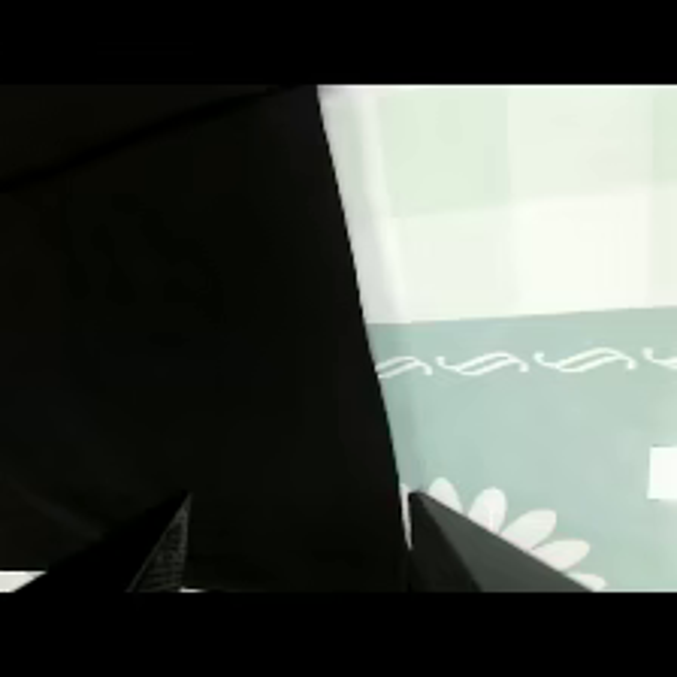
distance from camera to the spot at pixel column 385, row 488:
30.8cm
distance from camera to the spot at pixel column 294, row 315:
27.7cm
distance from camera to the spot at pixel column 530, row 240:
24.8cm
distance from camera to the spot at pixel column 539, row 358:
26.9cm
distance from camera to the spot at pixel column 255, row 352:
28.6cm
distance from camera to the spot at pixel column 554, row 539:
30.5cm
